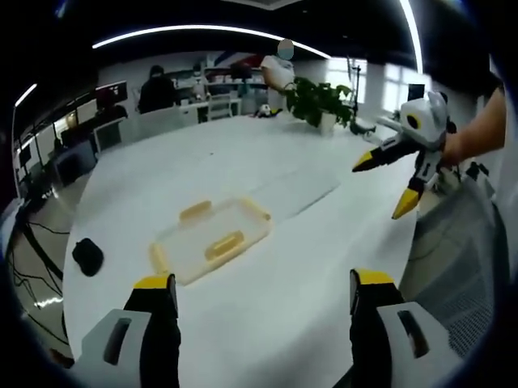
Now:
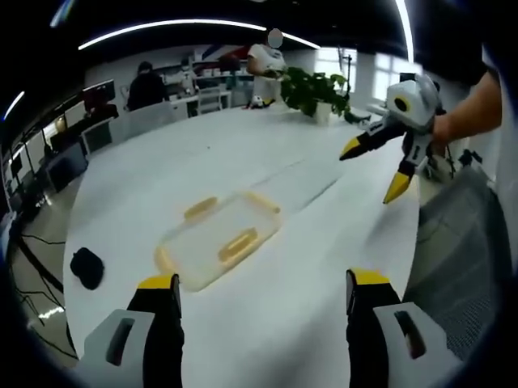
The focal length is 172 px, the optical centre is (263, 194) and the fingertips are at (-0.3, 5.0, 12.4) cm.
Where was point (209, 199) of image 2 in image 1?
[203, 202]
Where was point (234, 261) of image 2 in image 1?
[220, 261]
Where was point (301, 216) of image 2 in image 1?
[291, 223]
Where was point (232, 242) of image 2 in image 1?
[218, 242]
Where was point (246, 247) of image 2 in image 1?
[233, 249]
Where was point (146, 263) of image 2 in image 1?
[141, 256]
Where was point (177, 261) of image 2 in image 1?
[169, 258]
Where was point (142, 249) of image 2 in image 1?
[139, 244]
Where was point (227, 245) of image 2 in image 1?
[213, 245]
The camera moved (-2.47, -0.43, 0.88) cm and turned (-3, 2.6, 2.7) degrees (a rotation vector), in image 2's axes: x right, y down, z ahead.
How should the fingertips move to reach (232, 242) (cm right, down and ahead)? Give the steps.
In image 1: (218, 242)
Lens distortion: small
With the camera's turn undone = (218, 242) rotated by (3, -2.6, -2.7) degrees = (212, 235)
Disparity in x = 212 − 232 = -20 px
Pixels from centre = 212 − 263 = -51 px
Depth = (focal length × move right − pixels from centre × move ahead) ÷ disparity = (172 × (-2.47) − (-51) × 0.88) ÷ (-20) = (-424.84 − (-44.88)) ÷ (-20) = -379.96 ÷ (-20) = 19.0 cm
Right of the camera = (x − centre x) × depth ÷ focal length = (232 − 263) × 19.0 ÷ 172 = -3.4 cm
Down from the camera = (y − centre y) × depth ÷ focal length = (242 − 194) × 19.0 ÷ 172 = 5.3 cm
Offset = (right, down, depth) − fingertips = (-3.4, 5.3, 19.0) − (-0.3, 5.0, 12.4) = (-3.1, 0.3, 6.6) cm
Between the fingers? no
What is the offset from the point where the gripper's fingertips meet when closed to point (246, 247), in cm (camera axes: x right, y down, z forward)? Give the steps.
In image 1: (233, 249)
Lens distortion: small
With the camera's turn undone = (233, 249) rotated by (3, -2.6, -2.7) degrees = (228, 241)
Disparity in x = 228 − 246 = -18 px
Pixels from centre = 228 − 263 = -35 px
Depth = (focal length × move right − pixels from centre × move ahead) ÷ disparity = (172 × (-2.47) − (-35) × 0.88) ÷ (-18) = (-424.84 − (-30.8)) ÷ (-18) = -394.04 ÷ (-18) = 21.9 cm
Right of the camera ≈ -2.2 cm
Down from the camera ≈ 7.0 cm
Offset = (right, down, depth) − fingertips = (-2.2, 7.0, 21.9) − (-0.3, 5.0, 12.4) = (-1.9, 2.0, 9.5) cm
Between the fingers? no
